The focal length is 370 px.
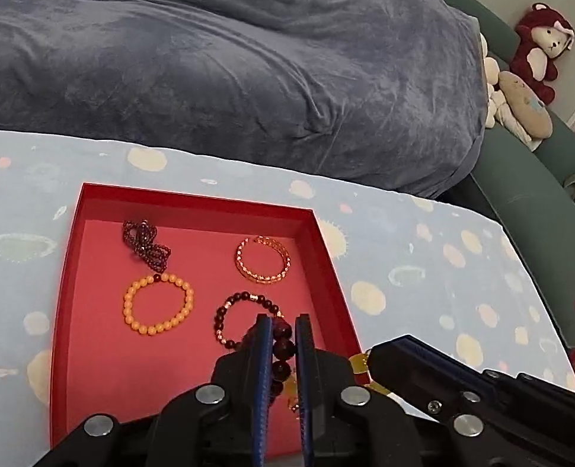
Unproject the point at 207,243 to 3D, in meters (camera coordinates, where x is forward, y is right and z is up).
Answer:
(0.368, -0.082, -0.011)

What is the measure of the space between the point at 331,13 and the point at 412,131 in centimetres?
50.0

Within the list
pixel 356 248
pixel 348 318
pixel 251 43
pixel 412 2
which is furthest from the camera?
pixel 412 2

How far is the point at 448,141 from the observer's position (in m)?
1.103

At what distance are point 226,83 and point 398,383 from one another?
801mm

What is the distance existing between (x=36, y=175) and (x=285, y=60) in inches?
29.23

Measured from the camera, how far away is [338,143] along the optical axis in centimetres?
96.6

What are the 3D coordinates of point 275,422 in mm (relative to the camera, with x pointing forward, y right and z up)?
(270, -9, -154)

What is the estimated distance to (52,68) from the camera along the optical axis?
0.621 m

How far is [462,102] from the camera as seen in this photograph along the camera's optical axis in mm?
1168

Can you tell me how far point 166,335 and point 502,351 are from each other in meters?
0.438

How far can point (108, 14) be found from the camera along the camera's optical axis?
29.50 inches

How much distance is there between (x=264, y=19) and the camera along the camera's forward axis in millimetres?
1019

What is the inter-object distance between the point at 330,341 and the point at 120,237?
225 mm

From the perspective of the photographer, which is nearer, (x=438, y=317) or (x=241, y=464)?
(x=241, y=464)

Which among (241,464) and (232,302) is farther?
(232,302)

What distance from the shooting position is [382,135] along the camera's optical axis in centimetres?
99.2

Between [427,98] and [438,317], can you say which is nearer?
[438,317]

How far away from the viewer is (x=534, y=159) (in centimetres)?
136.8

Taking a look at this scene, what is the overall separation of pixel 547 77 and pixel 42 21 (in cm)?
248.5

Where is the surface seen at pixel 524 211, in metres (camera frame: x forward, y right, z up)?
(0.997, 0.763, 0.067)

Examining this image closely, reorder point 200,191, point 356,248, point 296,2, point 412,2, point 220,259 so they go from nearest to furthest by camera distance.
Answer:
1. point 220,259
2. point 200,191
3. point 356,248
4. point 296,2
5. point 412,2

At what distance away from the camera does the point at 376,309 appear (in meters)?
0.400
